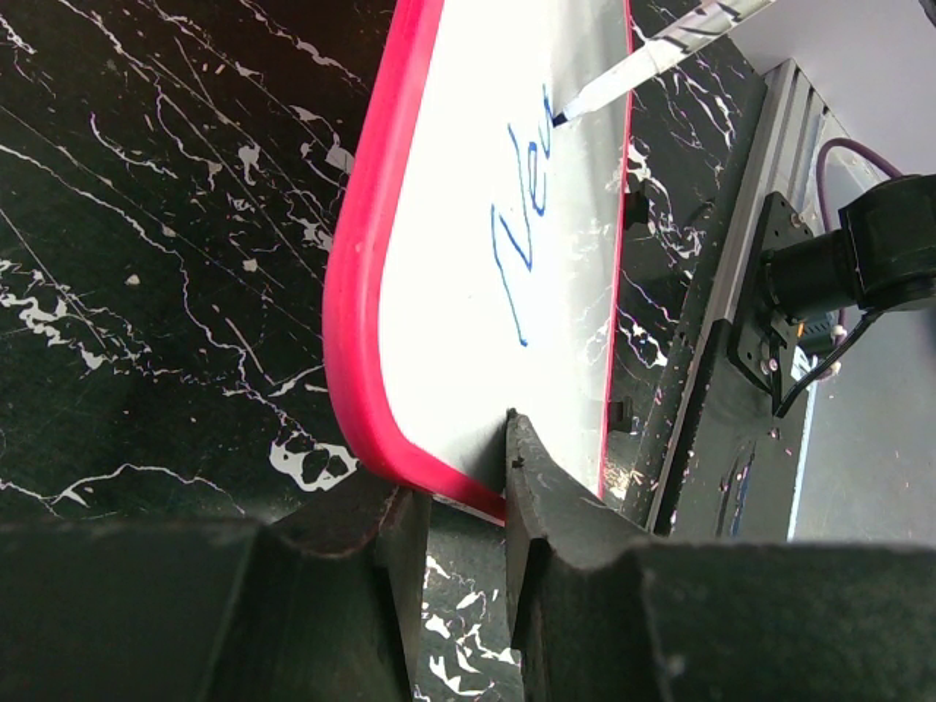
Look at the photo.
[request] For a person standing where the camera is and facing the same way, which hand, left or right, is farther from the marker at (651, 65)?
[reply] Left
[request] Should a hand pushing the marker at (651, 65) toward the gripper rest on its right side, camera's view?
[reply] Yes
